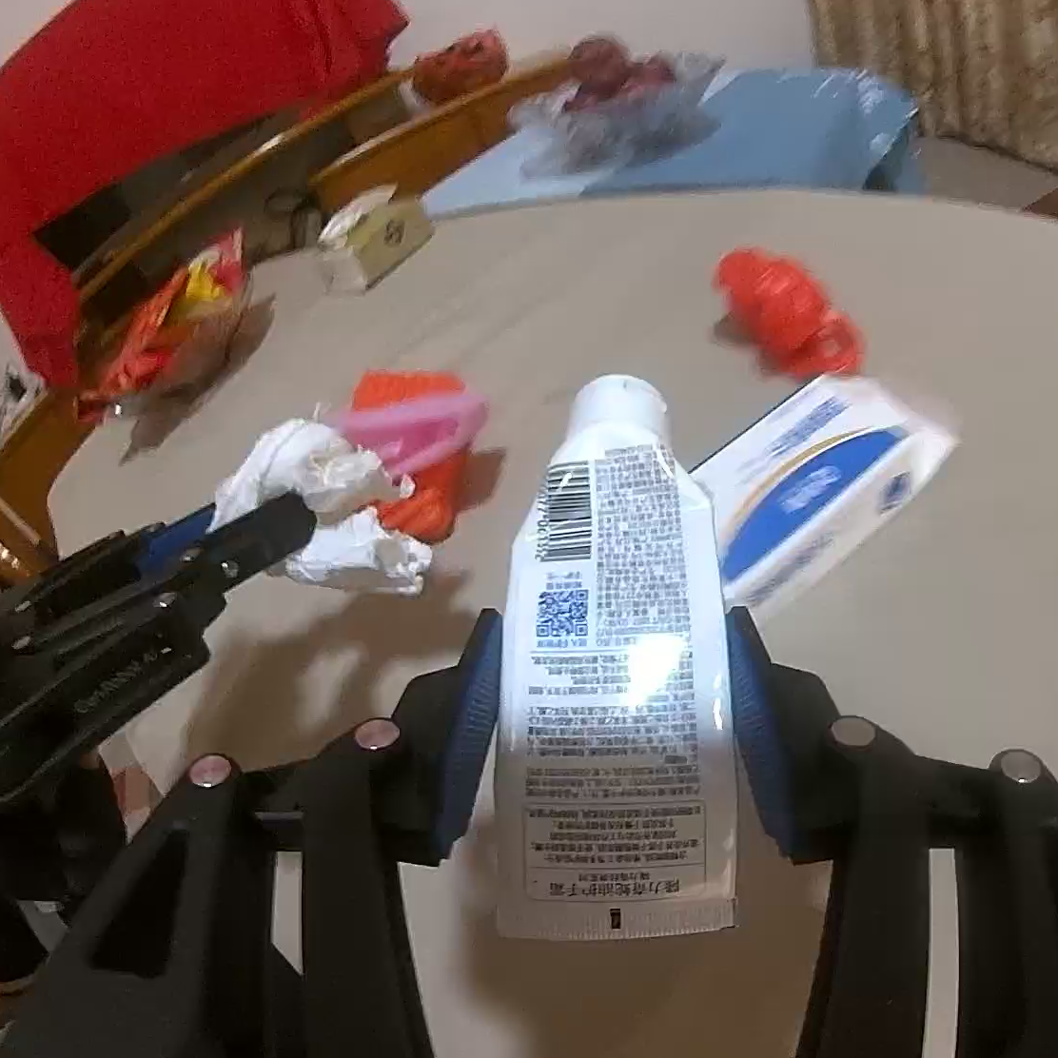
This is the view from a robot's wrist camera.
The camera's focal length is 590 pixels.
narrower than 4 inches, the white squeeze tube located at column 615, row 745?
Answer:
Yes.
